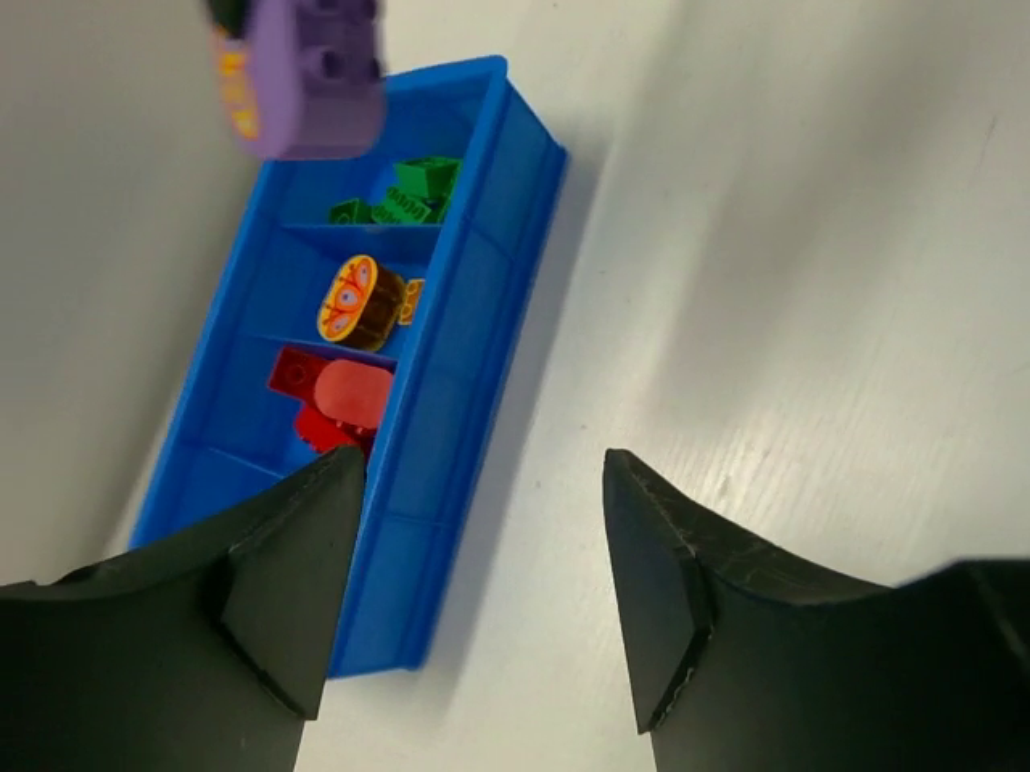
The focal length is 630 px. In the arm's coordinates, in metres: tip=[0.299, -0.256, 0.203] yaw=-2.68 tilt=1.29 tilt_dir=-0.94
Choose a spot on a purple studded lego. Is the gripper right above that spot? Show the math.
Purple studded lego: at (298, 65)
Going straight down, the gripper lands at: (693, 547)
Gap right in the image ≈ -0.029 m
Gap up in the image ≈ 0.099 m
Image right, in the arm's axes = (cos(yaw), sin(yaw)) = (cos(-2.68), sin(-2.68)) = (-0.895, -0.445)
Image up, in the arm's axes = (-sin(yaw), cos(yaw)) = (0.445, -0.895)
Move = gap right * image right + gap up * image up = -0.029 * (-0.895, -0.445) + 0.099 * (0.445, -0.895) = (0.070, -0.076) m
Target = tip + move = (0.299, -0.256) + (0.070, -0.076) = (0.369, -0.332) m
Length of the move = sqrt(0.070^2 + (-0.076)^2) = 0.103 m
Lined up (within 0.02 m)? 0.103 >= 0.02, so no
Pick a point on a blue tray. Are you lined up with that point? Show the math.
Blue tray: at (230, 443)
Going straight down, the gripper lands at: (693, 547)
Gap right in the image ≈ -0.303 m
Gap up in the image ≈ 0.085 m
Image right, in the arm's axes = (cos(yaw), sin(yaw)) = (cos(-2.68), sin(-2.68)) = (-0.895, -0.445)
Image up, in the arm's axes = (-sin(yaw), cos(yaw)) = (0.445, -0.895)
Move = gap right * image right + gap up * image up = -0.303 * (-0.895, -0.445) + 0.085 * (0.445, -0.895) = (0.309, 0.059) m
Target = tip + move = (0.299, -0.256) + (0.309, 0.059) = (0.608, -0.197) m
Length of the move = sqrt(0.309^2 + 0.059^2) = 0.315 m
Lined up (within 0.02 m)? 0.315 >= 0.02, so no
